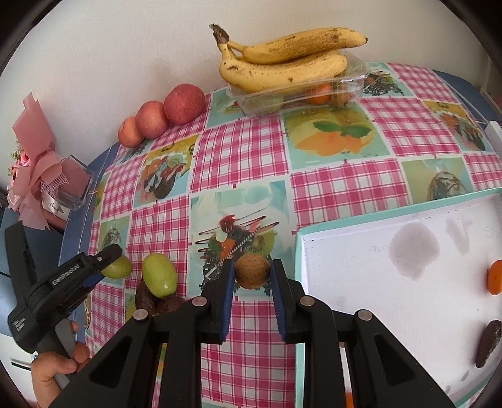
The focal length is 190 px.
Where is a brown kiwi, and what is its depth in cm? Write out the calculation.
Location: (253, 271)
Edges: (251, 253), (253, 289)
Span in pixels = √((253 − 251)² + (289 − 253)²) = 36 px
True span ≈ 2.4 cm
Distance from the camera = focal length × true span ÷ span in pixels = 190 × 2.4 ÷ 36 = 12.7 cm
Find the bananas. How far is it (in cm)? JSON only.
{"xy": [281, 58], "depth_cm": 18.5}
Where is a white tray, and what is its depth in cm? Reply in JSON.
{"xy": [370, 282], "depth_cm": 13.1}
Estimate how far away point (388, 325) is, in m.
0.11
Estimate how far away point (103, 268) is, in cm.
16.2
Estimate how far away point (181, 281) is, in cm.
19.6
